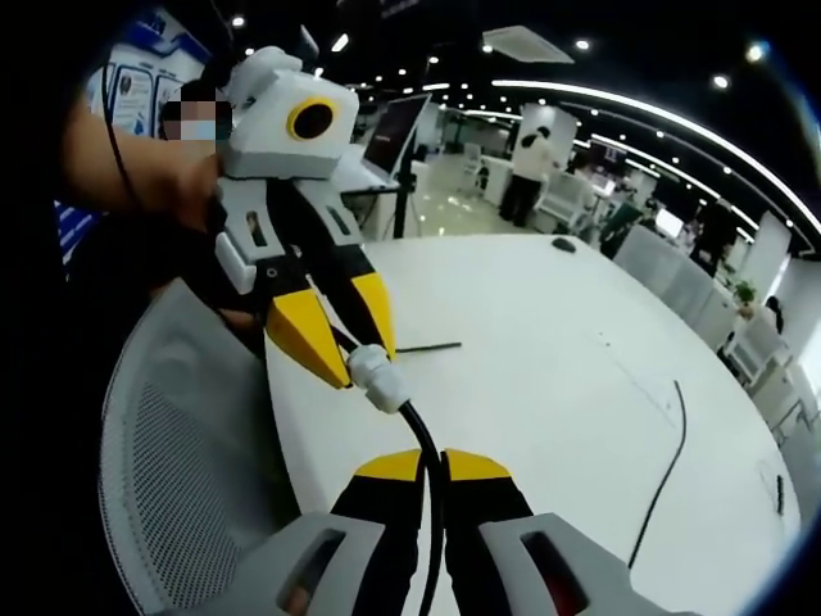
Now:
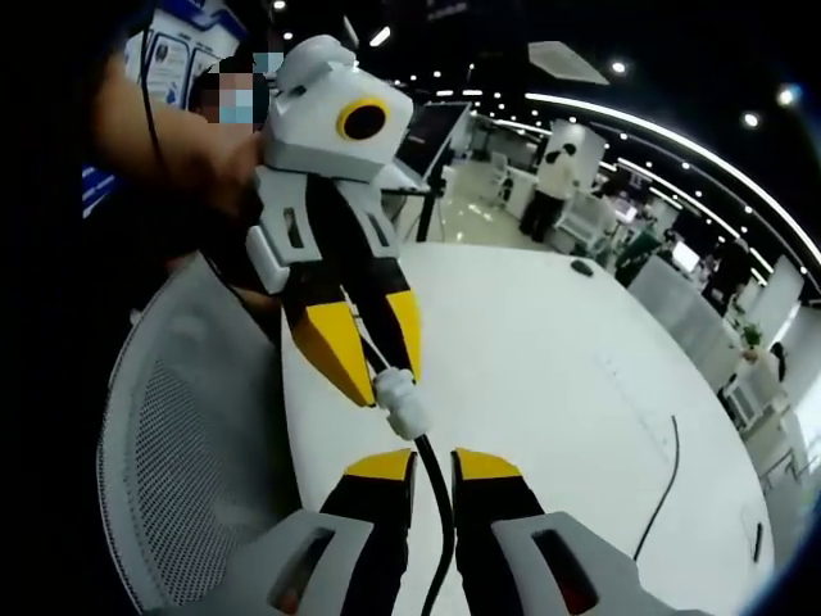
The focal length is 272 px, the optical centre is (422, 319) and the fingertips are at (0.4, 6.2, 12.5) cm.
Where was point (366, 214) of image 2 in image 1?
[326, 208]
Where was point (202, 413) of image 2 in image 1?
[194, 433]
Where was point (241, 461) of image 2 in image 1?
[237, 476]
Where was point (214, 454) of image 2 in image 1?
[209, 469]
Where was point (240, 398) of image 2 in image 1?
[230, 417]
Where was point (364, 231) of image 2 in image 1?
[325, 223]
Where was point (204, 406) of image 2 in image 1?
[196, 427]
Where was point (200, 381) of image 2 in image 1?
[190, 404]
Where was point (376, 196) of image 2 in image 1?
[335, 191]
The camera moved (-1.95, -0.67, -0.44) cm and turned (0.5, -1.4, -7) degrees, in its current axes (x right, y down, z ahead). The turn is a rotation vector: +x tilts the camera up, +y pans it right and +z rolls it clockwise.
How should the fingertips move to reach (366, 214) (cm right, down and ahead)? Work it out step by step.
Match in image 1: (326, 208)
Lens distortion: too large to triangulate
Depth ≈ 13.9 cm
Right of the camera ≈ -3.1 cm
Down from the camera ≈ -5.7 cm
From the fingertips = (right, down, depth) − fingertips = (-3.1, -5.7, 13.9) − (0.4, 6.2, 12.5) = (-3.5, -11.9, 1.4) cm
Would closing now pinch that exact spot? no
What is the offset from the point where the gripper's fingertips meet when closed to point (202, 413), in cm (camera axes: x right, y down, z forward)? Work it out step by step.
Match in image 1: (194, 433)
Lens distortion: too large to triangulate
Depth ≈ 18.8 cm
Right of the camera ≈ -21.4 cm
Down from the camera ≈ 9.2 cm
From the fingertips = (right, down, depth) − fingertips = (-21.4, 9.2, 18.8) − (0.4, 6.2, 12.5) = (-21.8, 3.0, 6.3) cm
Would closing now pinch that exact spot? no
